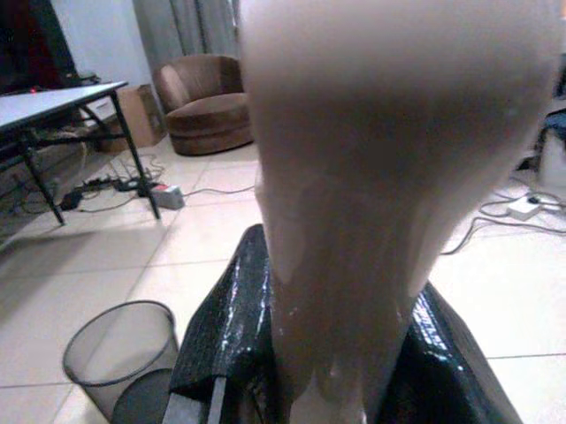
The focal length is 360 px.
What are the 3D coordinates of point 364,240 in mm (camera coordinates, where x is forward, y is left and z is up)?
(59, -13, -5)

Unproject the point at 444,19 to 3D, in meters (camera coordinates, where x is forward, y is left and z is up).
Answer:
(0.051, -0.023, 0.028)

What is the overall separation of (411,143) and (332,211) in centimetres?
1.6

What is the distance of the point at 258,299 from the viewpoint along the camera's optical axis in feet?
0.20

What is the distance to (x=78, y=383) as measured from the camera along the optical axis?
747mm

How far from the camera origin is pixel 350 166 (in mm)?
55

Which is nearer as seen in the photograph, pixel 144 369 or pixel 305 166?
pixel 305 166

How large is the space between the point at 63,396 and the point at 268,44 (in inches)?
45.18

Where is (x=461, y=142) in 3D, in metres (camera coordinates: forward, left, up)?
(0.054, -0.027, 0.011)

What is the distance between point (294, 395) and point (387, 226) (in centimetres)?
3.4

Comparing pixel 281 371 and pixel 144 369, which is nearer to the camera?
pixel 281 371

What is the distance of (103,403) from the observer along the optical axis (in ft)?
2.51

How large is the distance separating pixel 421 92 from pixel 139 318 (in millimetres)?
954

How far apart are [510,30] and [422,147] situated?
21mm

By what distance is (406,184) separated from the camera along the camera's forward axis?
0.181 ft

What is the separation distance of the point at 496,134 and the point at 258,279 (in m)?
0.05

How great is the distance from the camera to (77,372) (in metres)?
0.80

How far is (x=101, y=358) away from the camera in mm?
868

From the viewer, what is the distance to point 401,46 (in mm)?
51

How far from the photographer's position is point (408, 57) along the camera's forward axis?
0.05 metres

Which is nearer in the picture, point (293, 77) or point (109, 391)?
point (293, 77)
